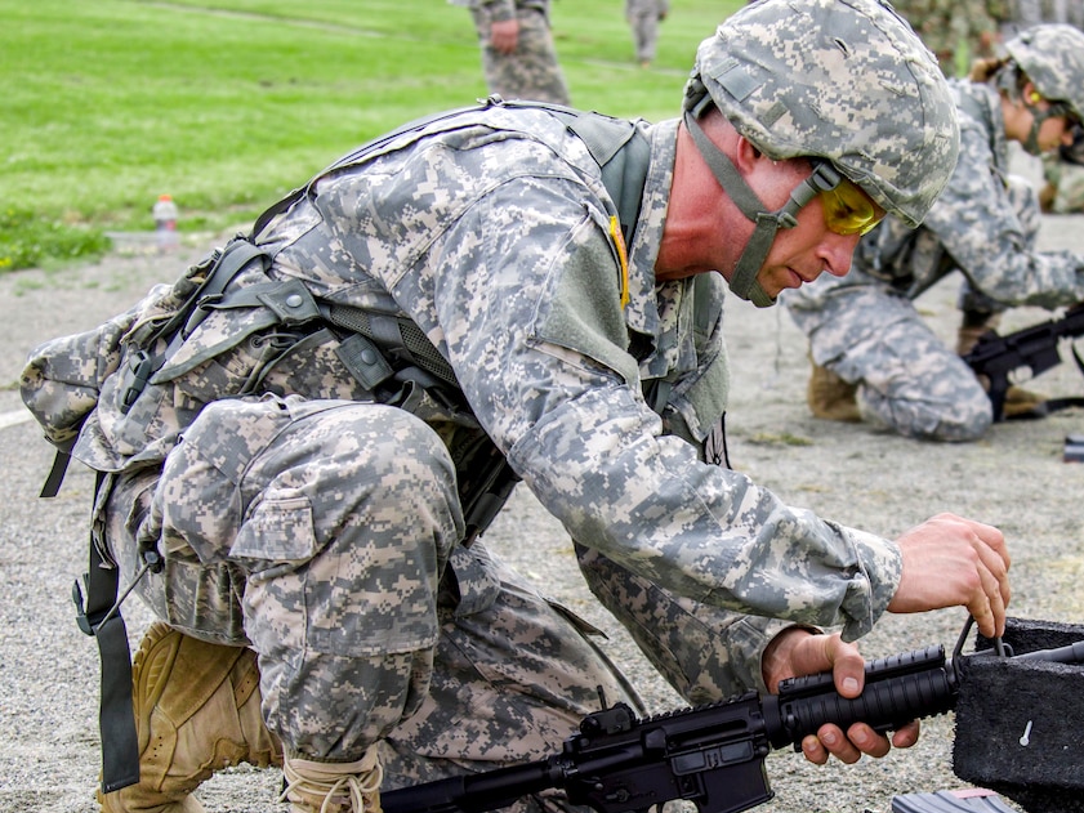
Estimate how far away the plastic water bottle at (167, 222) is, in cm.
958.6
